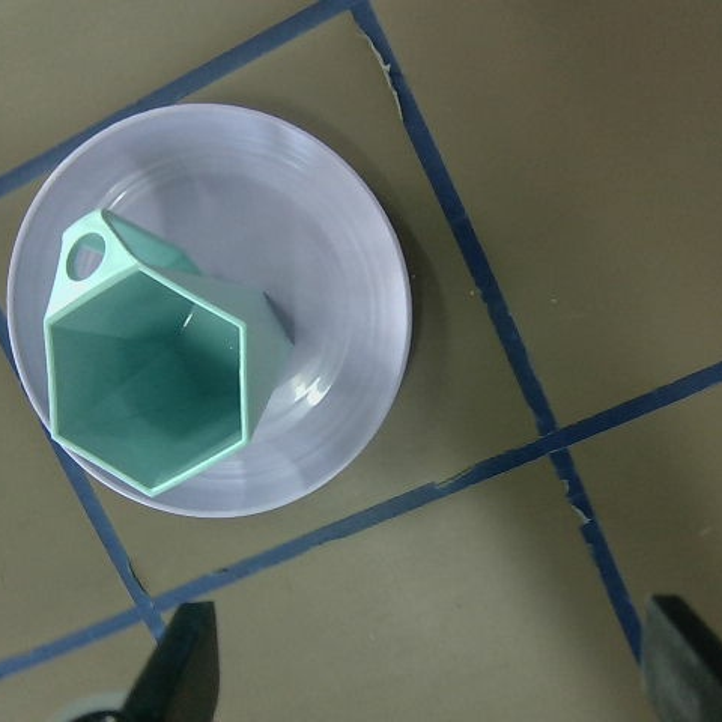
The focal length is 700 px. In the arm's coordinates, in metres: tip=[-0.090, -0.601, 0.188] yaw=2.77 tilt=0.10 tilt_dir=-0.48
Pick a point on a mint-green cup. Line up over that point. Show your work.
Mint-green cup: at (167, 354)
Where the gripper would land: (436, 434)
Offset right in the picture ~ -0.133 m
Offset up in the picture ~ 0.045 m
Picture right, in the arm's axes = (cos(yaw), sin(yaw)) = (cos(2.77), sin(2.77)) = (-0.932, 0.363)
Picture up, in the arm's axes = (-sin(yaw), cos(yaw)) = (-0.363, -0.932)
Move = offset right * picture right + offset up * picture up = -0.133 * (-0.932, 0.363) + 0.045 * (-0.363, -0.932) = (0.108, -0.090) m
New position = tip + move = (-0.090, -0.601) + (0.108, -0.090) = (0.018, -0.691) m
Distance to move = sqrt(0.108**2 + (-0.090)**2) = 0.141 m
Lined up before the move (within 0.02 m)? 0.141 >= 0.02, so no
